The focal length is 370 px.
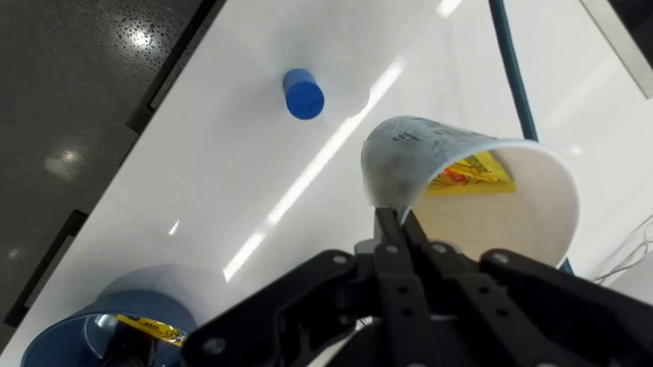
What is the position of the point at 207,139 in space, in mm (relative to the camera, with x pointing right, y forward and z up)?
(-113, 348, 43)

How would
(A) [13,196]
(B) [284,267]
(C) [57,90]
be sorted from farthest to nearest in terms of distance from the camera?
(A) [13,196], (C) [57,90], (B) [284,267]

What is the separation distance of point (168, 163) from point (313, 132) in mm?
141

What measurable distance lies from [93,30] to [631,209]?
1.250 meters

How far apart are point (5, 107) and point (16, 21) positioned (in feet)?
0.833

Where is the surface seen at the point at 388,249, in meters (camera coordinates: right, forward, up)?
(0.020, 0.127, -0.022)

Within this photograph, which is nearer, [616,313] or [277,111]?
[616,313]

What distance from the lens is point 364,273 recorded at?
4.82 inches

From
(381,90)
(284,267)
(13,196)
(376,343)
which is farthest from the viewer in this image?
(13,196)

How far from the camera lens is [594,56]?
36.3 centimetres

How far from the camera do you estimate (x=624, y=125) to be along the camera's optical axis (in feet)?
1.323

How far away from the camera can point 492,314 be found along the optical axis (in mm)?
88

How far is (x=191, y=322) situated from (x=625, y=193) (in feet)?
1.742

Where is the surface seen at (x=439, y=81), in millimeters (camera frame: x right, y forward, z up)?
(104, 354, 98)

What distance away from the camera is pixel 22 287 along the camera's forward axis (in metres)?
1.350

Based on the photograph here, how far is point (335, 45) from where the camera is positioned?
0.326m

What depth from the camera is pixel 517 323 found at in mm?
85

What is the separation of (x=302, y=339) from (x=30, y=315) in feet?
1.485

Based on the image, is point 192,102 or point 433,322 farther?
point 192,102

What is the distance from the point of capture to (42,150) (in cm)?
115.2

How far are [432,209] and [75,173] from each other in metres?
1.306

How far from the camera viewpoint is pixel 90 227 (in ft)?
1.222
